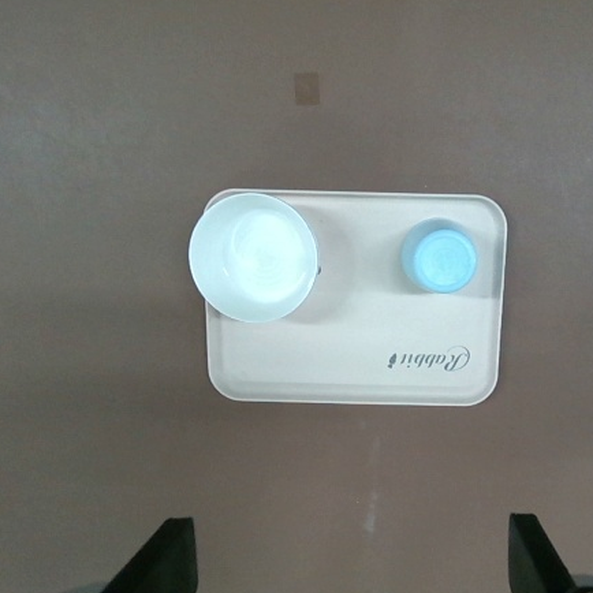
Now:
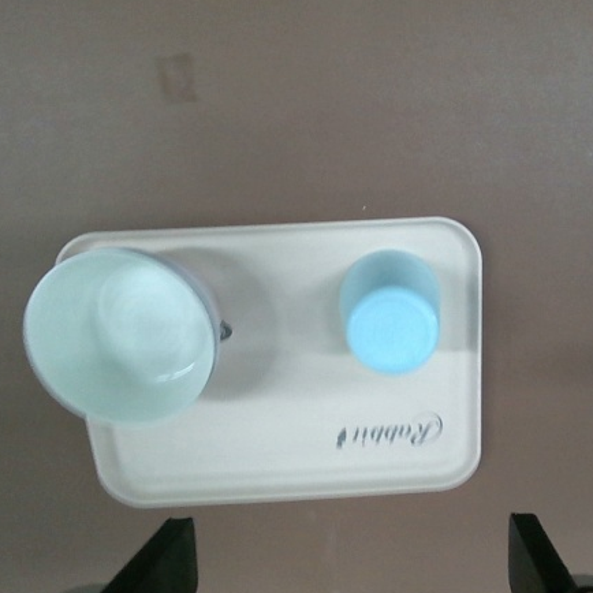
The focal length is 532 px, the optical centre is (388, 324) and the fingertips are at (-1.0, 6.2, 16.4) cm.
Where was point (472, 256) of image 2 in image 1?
[500, 226]
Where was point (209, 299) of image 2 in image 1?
[312, 240]
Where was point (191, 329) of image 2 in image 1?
[295, 262]
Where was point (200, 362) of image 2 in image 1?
[298, 286]
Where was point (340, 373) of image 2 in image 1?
[396, 309]
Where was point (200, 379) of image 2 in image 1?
[297, 298]
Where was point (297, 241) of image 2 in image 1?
[375, 205]
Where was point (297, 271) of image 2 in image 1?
[373, 228]
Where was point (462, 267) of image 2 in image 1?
[492, 234]
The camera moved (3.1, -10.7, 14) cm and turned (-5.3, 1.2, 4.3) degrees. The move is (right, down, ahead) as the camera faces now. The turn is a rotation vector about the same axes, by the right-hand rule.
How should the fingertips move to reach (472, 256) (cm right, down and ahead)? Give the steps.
In image 1: (500, 226)
Lens distortion: small
Without the rotation = (500, 226) rotated by (5.3, -1.2, -4.3) degrees = (481, 167)
Parallax in y = 167 − 256 = -89 px
Pixels from centre = 167 − 324 = -157 px
Depth = (focal length × move down − pixels from centre × move ahead) / parallax = (532 × (-10.7) − (-157) × 14) / (-89) = (-5692.4 − (-2198)) / (-89) = -3494.4 / (-89) = 39.3 cm
Right of the camera = (x − centre x) × depth / focal length = (472 − 388) × 39.3 / 532 = 6.2 cm
Down from the camera = (y − centre y) × depth / focal length = (256 − 324) × 39.3 / 532 = -5.0 cm
Offset = (right, down, depth) − fingertips = (6.2, -5.0, 39.3) − (-1.0, 6.2, 16.4) = (7.2, -11.2, 22.9) cm
Between the fingers? no
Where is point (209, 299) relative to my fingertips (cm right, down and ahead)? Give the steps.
In image 1: (312, 240)
Lens distortion: small
Without the rotation = (312, 240) rotated by (5.3, -1.2, -4.3) degrees = (291, 195)
Parallax in y = 195 − 299 = -104 px
Pixels from centre = 195 − 324 = -129 px
Depth = (focal length × move down − pixels from centre × move ahead) / parallax = (532 × (-10.7) − (-129) × 14) / (-104) = (-5692.4 − (-1806)) / (-104) = -3886.4 / (-104) = 37.4 cm
Right of the camera = (x − centre x) × depth / focal length = (209 − 388) × 37.4 / 532 = -12.6 cm
Down from the camera = (y − centre y) × depth / focal length = (299 − 324) × 37.4 / 532 = -1.8 cm
Offset = (right, down, depth) − fingertips = (-12.6, -1.8, 37.4) − (-1.0, 6.2, 16.4) = (-11.6, -8.0, 21.0) cm
Between the fingers? no
